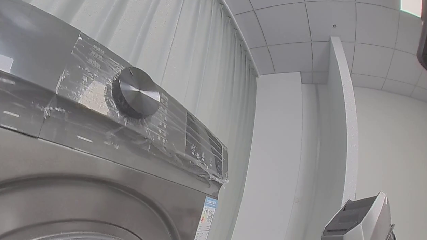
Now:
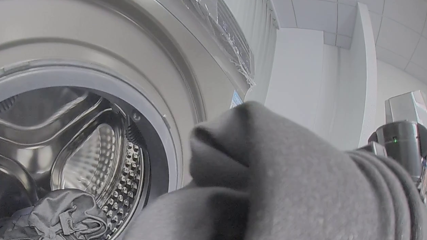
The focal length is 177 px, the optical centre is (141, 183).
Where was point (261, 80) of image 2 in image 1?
[245, 131]
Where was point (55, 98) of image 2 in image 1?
hidden
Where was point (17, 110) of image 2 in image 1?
hidden
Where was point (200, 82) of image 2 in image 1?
[169, 210]
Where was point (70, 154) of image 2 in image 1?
out of view
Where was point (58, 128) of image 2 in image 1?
hidden
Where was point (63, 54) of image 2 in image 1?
[47, 235]
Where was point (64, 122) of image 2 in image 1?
hidden
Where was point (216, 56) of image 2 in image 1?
[185, 180]
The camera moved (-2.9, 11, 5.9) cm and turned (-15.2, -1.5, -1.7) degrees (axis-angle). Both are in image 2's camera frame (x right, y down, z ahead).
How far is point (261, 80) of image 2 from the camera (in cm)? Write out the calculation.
Match in image 1: (245, 131)
Lens distortion: too large to triangulate
Estimated depth: about 166.1 cm
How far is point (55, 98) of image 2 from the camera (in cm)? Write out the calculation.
Match in image 1: hidden, so can't triangulate
Estimated depth: about 37.2 cm
